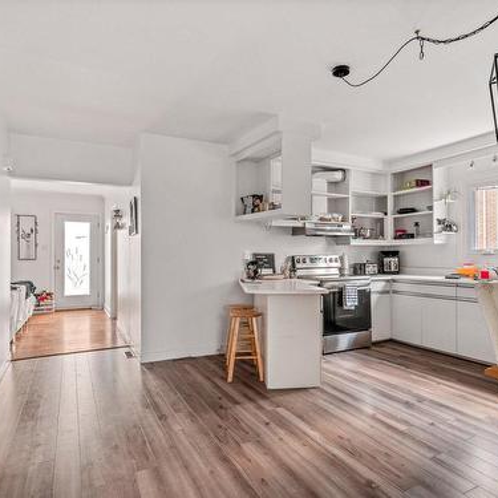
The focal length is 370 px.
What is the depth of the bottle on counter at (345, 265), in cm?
514.1
